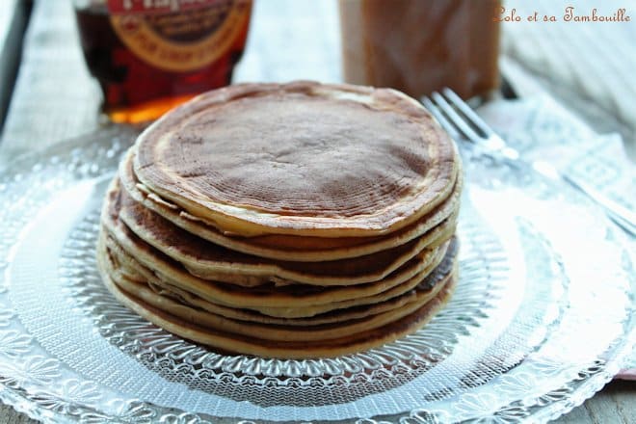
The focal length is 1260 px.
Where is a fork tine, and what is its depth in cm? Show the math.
Pixel: (456, 118)
Endpoints: (433, 92), (478, 142)
Size in the image = sqrt((478 - 433)**2 + (142 - 92)**2) = 67 px
True size ~ 3.1 cm
Distance from the camera = focal length * true size / size in the image = 1260 * 3.1 / 67 = 58.3 cm
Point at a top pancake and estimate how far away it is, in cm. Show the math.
Pixel: (299, 160)
Endpoints: (137, 154), (455, 163)
Size in the image = sqrt((455 - 137)**2 + (163 - 154)**2) = 318 px
True size ~ 11.4 cm
Distance from the camera = focal length * true size / size in the image = 1260 * 11.4 / 318 = 45.2 cm
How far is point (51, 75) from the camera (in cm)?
67.4
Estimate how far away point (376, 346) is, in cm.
43.7
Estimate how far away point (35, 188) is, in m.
0.513
